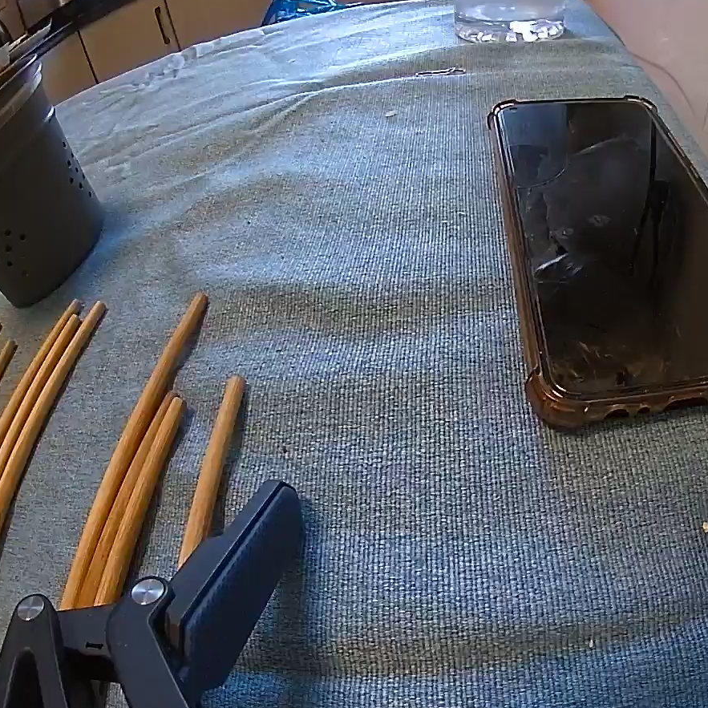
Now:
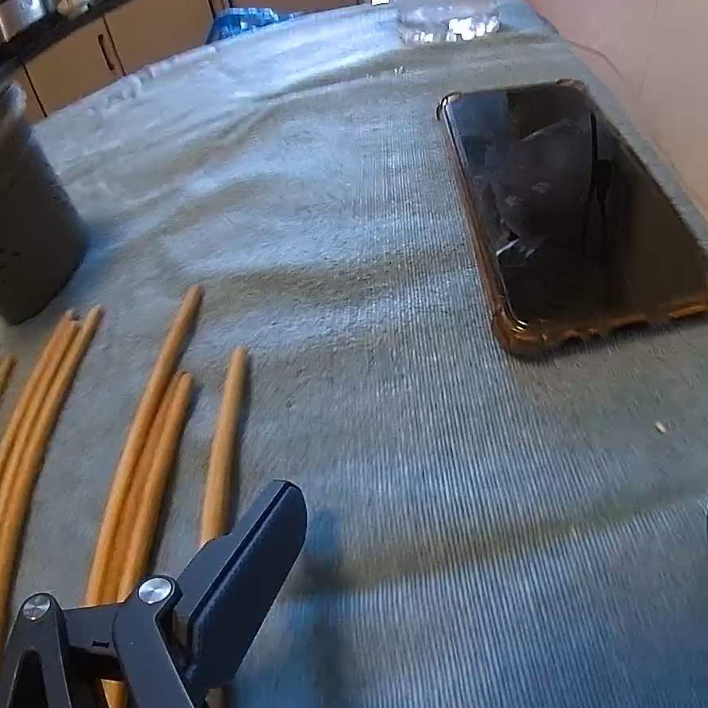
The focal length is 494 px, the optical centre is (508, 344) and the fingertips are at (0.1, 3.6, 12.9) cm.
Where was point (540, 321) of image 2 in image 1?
[582, 389]
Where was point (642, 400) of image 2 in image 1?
[689, 491]
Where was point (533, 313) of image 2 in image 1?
[574, 376]
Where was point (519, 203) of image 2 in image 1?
[573, 232]
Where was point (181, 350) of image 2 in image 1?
[177, 366]
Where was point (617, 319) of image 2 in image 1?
[671, 394]
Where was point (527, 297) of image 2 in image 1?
[571, 354]
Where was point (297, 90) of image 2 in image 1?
[340, 82]
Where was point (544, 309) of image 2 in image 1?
[587, 370]
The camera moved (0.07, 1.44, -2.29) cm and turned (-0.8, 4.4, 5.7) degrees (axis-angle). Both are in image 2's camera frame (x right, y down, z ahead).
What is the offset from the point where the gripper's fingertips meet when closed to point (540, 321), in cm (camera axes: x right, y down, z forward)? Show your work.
Match in image 1: (582, 389)
Lens distortion: small
With the camera's turn undone = (582, 389) rotated by (0.8, -4.4, -5.7) degrees = (547, 376)
Parallax in y = 376 - 321 = 55 px
Pixels from centre = 376 - 344 = 32 px
Depth = (focal length * move down - pixels from centre * move ahead) / parallax = (494 * 1.44 - 32 * (-2.29)) / 55 = (711.36 - (-73.28)) / 55 = 784.64 / 55 = 14.3 cm
Right of the camera = (x - centre x) * depth / focal length = (540 - 508) * 14.3 / 494 = 0.9 cm
Down from the camera = (y - centre y) * depth / focal length = (321 - 344) * 14.3 / 494 = -0.7 cm
From the fingertips = (right, down, depth) - fingertips = (0.9, -0.7, 14.3) - (0.1, 3.6, 12.9) = (0.8, -4.3, 1.4) cm
If I closed now, would that point be between the fingertips? no
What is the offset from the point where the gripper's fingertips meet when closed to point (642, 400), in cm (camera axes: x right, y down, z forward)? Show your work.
Match in image 1: (689, 491)
Lens distortion: too large to triangulate
Depth ≈ 13.7 cm
Right of the camera = (x - centre x) * depth / focal length = (642 - 508) * 13.7 / 494 = 3.7 cm
Down from the camera = (y - centre y) * depth / focal length = (400 - 344) * 13.7 / 494 = 1.6 cm
From the fingertips = (right, down, depth) - fingertips = (3.7, 1.6, 13.7) - (0.1, 3.6, 12.9) = (3.6, -2.0, 0.8) cm
If I closed now, would that point be between the fingertips? maybe
